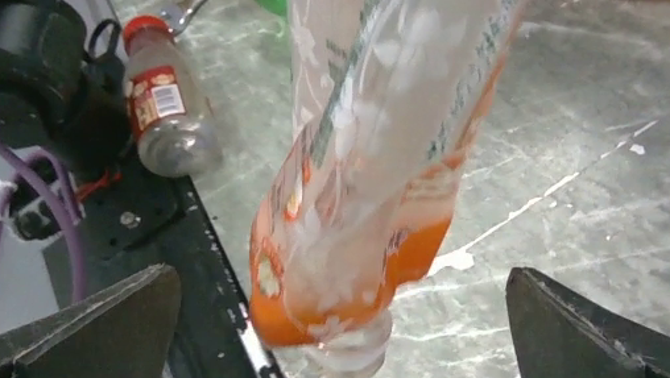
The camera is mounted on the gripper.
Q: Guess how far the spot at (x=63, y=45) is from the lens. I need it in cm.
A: I'd say 37.1 cm.
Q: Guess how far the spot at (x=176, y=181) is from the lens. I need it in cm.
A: I'd say 43.9 cm.
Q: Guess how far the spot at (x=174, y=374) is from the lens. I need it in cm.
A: I'd say 36.6 cm.
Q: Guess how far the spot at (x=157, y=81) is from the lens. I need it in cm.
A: I'd say 42.2 cm.
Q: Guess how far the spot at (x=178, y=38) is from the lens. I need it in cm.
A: I'd say 51.6 cm.
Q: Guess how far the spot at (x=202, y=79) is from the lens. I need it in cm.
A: I'd say 48.3 cm.
